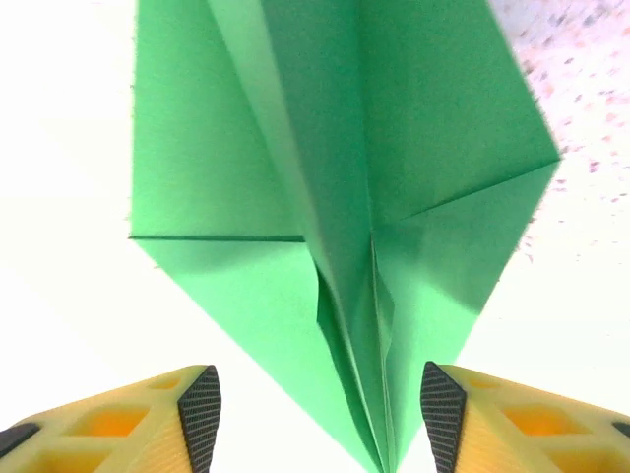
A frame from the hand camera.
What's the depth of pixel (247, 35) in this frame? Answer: Depth: 10.5 cm.
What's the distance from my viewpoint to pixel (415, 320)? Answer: It's 12.7 cm away.
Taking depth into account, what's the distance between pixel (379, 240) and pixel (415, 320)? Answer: 3.0 cm
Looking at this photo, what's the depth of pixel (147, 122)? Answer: The camera is 11.7 cm from pixel (147, 122).
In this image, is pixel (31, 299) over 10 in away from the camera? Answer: nope
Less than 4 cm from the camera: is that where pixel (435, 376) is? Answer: nope
